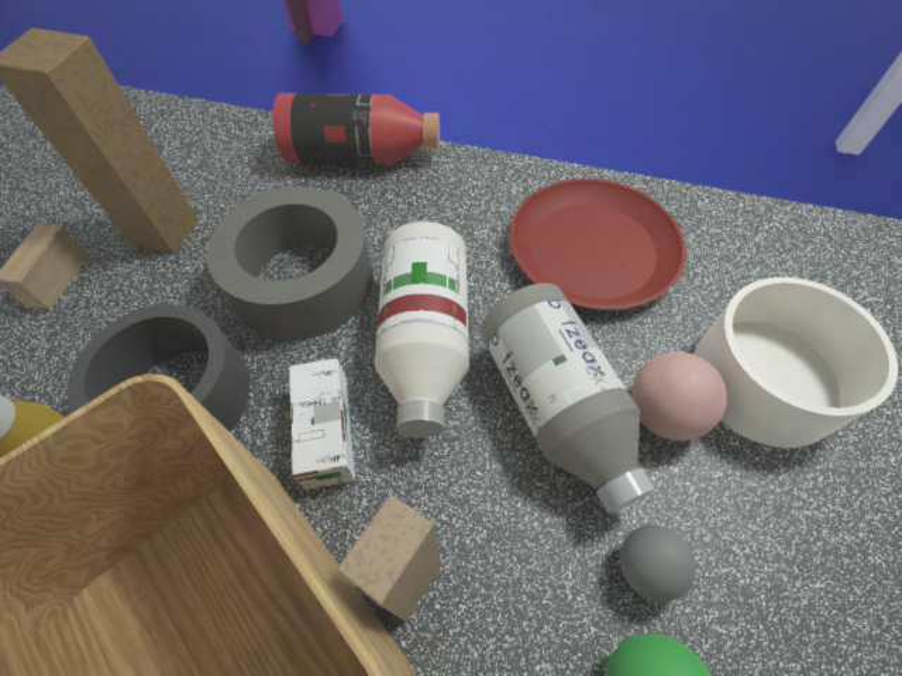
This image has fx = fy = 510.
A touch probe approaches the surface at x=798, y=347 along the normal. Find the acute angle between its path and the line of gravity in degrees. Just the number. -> 1
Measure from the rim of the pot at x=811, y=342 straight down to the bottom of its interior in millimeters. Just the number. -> 48
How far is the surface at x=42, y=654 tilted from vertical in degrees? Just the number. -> 0
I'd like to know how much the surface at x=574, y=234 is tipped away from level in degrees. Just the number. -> 0
